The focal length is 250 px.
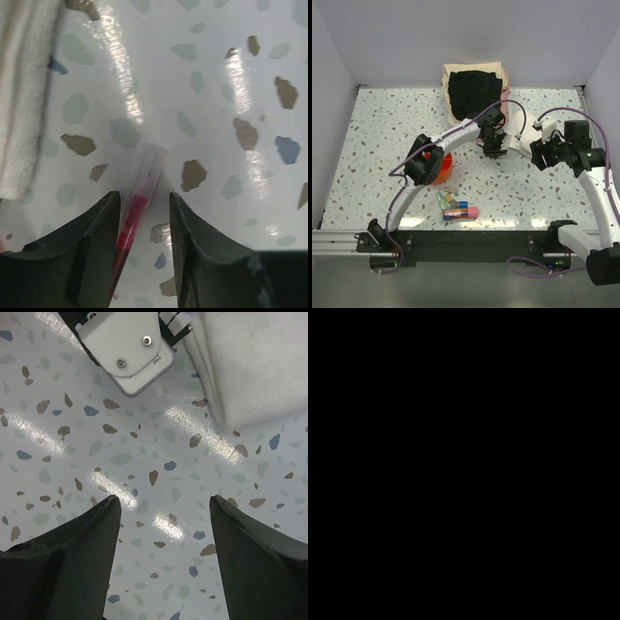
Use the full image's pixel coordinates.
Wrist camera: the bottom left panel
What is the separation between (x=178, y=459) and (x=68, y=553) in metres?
0.258

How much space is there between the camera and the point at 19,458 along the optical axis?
32.9 cm

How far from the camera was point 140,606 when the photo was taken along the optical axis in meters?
0.343

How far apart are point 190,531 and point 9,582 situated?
0.298 meters

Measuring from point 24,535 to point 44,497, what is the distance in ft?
0.190

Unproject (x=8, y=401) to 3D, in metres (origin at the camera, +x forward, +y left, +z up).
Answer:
(0.323, 0.182, 0.080)

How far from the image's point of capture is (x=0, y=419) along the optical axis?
0.325 meters

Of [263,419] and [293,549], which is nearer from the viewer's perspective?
[293,549]

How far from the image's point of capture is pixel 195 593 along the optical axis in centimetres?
34.0

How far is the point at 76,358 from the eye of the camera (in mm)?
316

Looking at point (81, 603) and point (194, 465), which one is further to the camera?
point (194, 465)

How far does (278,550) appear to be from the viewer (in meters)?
0.069

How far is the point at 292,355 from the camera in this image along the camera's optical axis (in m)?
0.275

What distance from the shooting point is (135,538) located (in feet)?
1.097

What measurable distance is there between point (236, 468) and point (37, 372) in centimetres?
27.7

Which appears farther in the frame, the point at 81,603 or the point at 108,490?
the point at 108,490

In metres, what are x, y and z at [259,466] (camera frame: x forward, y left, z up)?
(0.322, -0.138, 0.000)

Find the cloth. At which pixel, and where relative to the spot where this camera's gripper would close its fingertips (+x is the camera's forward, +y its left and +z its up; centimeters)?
(277, 363), offset (12.7, -13.2, 13.5)
